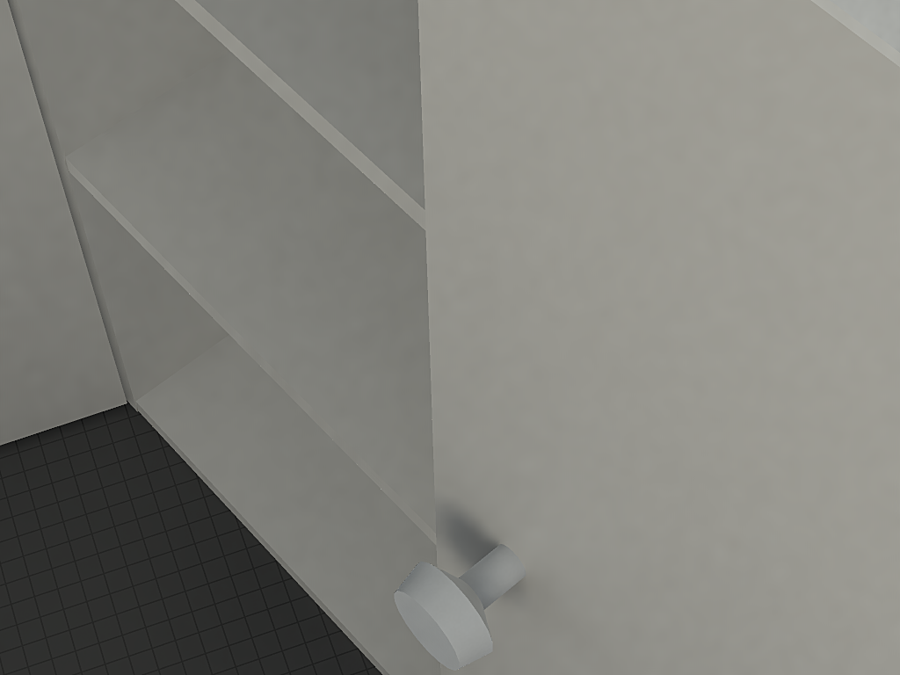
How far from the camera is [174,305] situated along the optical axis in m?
0.739

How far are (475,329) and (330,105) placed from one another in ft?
0.240

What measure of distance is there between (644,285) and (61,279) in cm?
40.1

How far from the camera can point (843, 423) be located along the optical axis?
303 mm

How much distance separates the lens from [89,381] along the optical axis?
749 mm

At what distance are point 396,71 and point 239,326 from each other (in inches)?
6.72

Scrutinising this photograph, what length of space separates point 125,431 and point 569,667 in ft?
1.084

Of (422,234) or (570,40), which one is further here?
(422,234)

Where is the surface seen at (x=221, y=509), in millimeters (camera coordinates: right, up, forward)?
(-89, -67, 748)

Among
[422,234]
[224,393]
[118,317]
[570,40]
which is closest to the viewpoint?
[570,40]

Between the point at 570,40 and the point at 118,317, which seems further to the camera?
the point at 118,317

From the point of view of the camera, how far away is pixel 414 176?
0.428 meters

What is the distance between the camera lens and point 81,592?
73.0cm

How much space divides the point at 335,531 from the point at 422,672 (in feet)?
0.220

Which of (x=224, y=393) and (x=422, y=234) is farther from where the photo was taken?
(x=224, y=393)

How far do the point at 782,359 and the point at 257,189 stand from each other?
34.3 cm

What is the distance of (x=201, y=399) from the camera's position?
2.514ft

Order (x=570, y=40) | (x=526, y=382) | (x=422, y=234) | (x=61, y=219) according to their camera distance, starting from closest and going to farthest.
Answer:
(x=570, y=40) < (x=526, y=382) < (x=422, y=234) < (x=61, y=219)

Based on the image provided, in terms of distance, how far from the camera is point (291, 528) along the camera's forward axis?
0.735 metres

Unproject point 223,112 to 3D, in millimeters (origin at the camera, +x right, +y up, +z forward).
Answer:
(-76, 75, 642)

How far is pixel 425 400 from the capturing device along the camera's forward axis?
0.581 m

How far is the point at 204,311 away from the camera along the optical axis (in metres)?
0.757

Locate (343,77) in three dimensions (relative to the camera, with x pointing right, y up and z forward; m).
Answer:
(-0.025, 0.060, 0.444)
